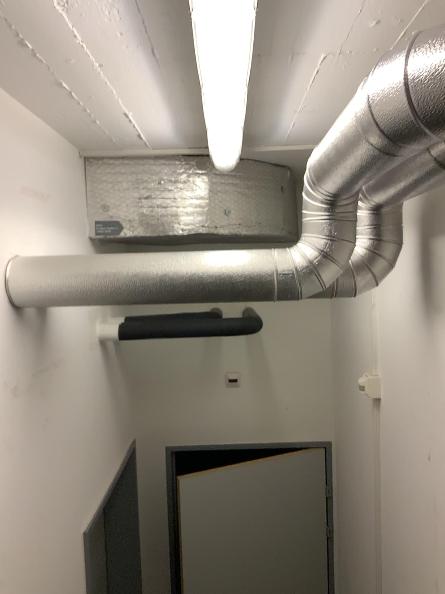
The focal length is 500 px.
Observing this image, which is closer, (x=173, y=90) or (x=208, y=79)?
(x=208, y=79)

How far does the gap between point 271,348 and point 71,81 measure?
6.67 feet

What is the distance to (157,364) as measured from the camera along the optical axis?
2.96 meters

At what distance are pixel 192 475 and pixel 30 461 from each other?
1.40 metres

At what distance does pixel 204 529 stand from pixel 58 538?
123 centimetres

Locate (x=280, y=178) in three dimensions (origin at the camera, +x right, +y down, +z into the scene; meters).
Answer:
(0.28, -0.53, 2.37)

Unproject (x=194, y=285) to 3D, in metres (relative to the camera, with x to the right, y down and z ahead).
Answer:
(-0.07, -0.01, 1.33)

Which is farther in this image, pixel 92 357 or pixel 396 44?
pixel 92 357

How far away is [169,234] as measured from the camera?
6.97 feet

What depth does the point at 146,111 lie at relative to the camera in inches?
60.2

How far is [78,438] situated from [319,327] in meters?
1.59

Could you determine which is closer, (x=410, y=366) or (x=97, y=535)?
(x=410, y=366)

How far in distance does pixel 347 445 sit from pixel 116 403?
1.26 meters

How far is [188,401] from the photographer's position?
2984mm

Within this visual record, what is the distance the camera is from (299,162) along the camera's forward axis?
232cm

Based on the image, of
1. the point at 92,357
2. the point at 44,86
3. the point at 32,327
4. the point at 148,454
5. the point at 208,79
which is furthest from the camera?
the point at 148,454

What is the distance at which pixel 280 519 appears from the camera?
2879mm

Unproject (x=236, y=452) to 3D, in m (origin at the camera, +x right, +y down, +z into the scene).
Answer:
(0.08, 0.92, 2.84)

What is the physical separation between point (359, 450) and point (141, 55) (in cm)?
198

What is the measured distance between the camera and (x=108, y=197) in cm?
211

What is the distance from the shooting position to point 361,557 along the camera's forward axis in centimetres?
246

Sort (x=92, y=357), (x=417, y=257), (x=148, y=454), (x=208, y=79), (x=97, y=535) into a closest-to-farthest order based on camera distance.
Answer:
(x=208, y=79) < (x=417, y=257) < (x=92, y=357) < (x=97, y=535) < (x=148, y=454)

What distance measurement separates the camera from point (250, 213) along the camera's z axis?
226 centimetres
